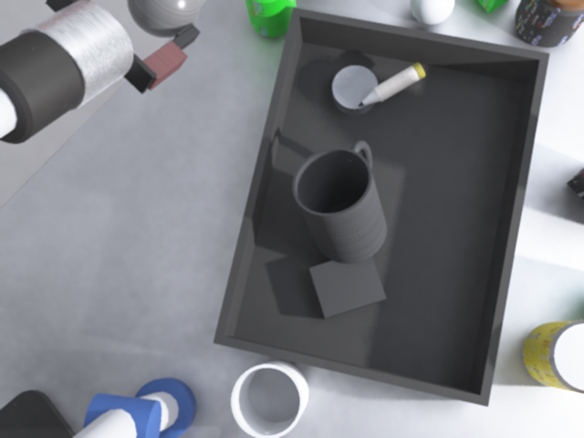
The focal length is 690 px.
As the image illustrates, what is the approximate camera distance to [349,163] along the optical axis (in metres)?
0.758

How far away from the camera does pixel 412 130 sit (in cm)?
84.9

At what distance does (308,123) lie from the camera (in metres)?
0.860

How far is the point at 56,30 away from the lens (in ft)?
1.644

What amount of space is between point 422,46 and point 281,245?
0.955 ft

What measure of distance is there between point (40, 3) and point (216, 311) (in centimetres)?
123.3

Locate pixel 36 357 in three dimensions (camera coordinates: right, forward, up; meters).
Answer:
(-0.310, 0.835, -0.168)

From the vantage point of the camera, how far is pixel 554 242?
0.818m

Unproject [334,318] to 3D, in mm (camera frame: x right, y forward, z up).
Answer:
(50, 817, -118)

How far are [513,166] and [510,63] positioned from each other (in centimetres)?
12.1

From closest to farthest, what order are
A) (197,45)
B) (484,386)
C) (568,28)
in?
(484,386)
(568,28)
(197,45)

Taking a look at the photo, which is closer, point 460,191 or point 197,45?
point 460,191

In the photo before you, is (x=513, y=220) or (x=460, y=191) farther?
(x=460, y=191)

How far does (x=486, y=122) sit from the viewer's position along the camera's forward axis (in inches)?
33.26

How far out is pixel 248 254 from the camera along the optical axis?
2.636 ft

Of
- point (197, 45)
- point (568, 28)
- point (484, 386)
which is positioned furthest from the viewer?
point (197, 45)

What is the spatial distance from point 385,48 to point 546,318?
37.5 centimetres

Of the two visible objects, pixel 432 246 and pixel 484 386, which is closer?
pixel 484 386

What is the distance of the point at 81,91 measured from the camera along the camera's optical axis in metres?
0.514

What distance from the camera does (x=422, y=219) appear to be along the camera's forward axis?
0.830 m

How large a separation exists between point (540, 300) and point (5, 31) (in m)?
1.471

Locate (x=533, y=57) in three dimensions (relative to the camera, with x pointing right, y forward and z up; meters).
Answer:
(0.274, 0.780, 0.183)

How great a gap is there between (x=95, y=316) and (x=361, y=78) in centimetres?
43.7
